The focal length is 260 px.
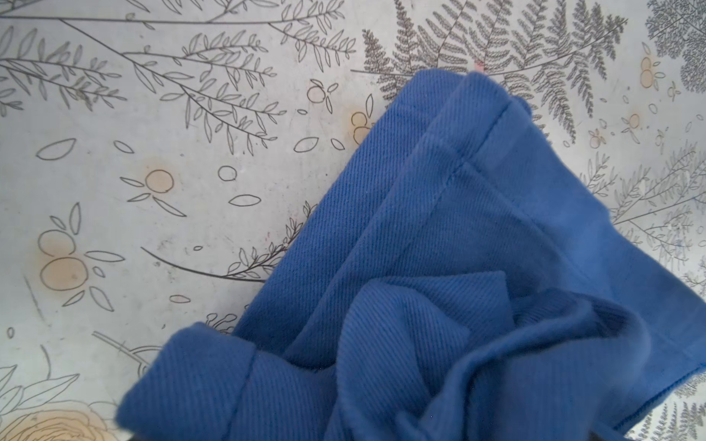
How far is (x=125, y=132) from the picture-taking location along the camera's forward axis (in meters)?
0.087

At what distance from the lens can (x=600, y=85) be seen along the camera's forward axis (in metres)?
0.138

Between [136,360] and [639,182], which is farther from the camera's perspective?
[639,182]

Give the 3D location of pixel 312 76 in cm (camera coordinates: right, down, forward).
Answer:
(-1.5, -5.2, 10.0)

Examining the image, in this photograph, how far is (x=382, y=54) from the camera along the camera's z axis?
0.106 metres

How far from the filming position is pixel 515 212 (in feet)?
0.353

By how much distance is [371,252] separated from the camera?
0.314ft

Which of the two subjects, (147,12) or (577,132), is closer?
(147,12)

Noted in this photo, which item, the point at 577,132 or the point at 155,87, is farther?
the point at 577,132

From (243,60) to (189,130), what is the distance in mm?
30

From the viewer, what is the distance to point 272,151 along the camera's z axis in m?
0.099

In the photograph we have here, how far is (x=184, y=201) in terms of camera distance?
3.68 inches

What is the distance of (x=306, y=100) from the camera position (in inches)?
3.94

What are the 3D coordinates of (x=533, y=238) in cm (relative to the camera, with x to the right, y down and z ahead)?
(7.9, 0.7, 11.0)

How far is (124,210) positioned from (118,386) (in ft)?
0.200

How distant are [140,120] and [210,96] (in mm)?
23

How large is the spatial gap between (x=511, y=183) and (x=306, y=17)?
0.334ft

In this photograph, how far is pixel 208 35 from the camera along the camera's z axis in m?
0.090

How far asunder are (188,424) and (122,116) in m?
0.090

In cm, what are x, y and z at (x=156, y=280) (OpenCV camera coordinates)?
(-7.1, 2.1, 9.4)

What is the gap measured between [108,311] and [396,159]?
116 millimetres
